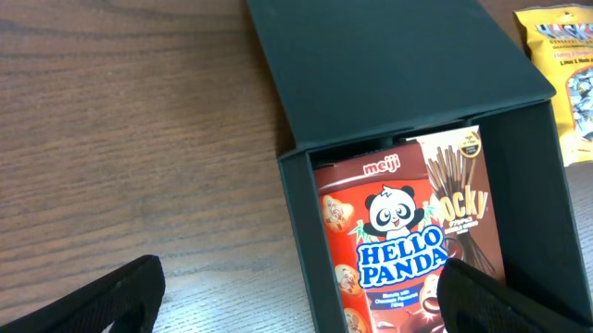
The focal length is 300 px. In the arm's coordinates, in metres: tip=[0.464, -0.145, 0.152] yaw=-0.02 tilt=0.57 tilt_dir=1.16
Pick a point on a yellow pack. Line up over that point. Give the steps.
Yellow pack: pixel (559, 26)
Where the gripper would land: (252, 219)
Gap right in the image ~ 0.317 m
Gap up in the image ~ 0.199 m
Image right, in the arm's axes = (cos(yaw), sin(yaw)) = (cos(-0.02), sin(-0.02)) = (1.000, -0.020)
Image up, in the arm's axes = (-sin(yaw), cos(yaw)) = (0.020, 1.000)
Move = gap right * image right + gap up * image up = 0.317 * (1.000, -0.020) + 0.199 * (0.020, 1.000) = (0.321, 0.193) m
New position = tip + move = (0.464, -0.145) + (0.321, 0.193) = (0.785, 0.048) m
Length of the move = sqrt(0.321**2 + 0.193**2) = 0.375 m
Lined up before moving (within 0.02 m)? 0.375 >= 0.02, so no
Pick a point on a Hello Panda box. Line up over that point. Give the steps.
Hello Panda box: pixel (409, 212)
Where the gripper would land: (252, 219)
Gap right in the image ~ 0.087 m
Gap up in the image ~ 0.013 m
Image right, in the arm's axes = (cos(yaw), sin(yaw)) = (cos(-0.02), sin(-0.02)) = (1.000, -0.020)
Image up, in the arm's axes = (-sin(yaw), cos(yaw)) = (0.020, 1.000)
Move = gap right * image right + gap up * image up = 0.087 * (1.000, -0.020) + 0.013 * (0.020, 1.000) = (0.087, 0.011) m
New position = tip + move = (0.464, -0.145) + (0.087, 0.011) = (0.551, -0.134) m
Length of the move = sqrt(0.087**2 + 0.011**2) = 0.088 m
Lined up before moving (within 0.02 m)? 0.088 >= 0.02, so no
